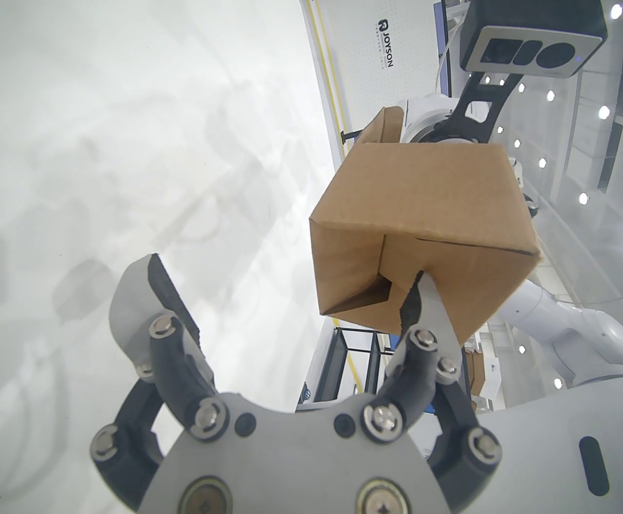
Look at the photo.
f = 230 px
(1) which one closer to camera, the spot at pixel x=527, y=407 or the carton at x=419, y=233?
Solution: The carton at x=419, y=233, it seems.
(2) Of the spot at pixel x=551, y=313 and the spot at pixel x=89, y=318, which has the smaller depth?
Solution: The spot at pixel x=89, y=318 is the nearer one.
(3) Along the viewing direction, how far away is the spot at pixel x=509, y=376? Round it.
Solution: The spot at pixel x=509, y=376 sits about 398 cm away.
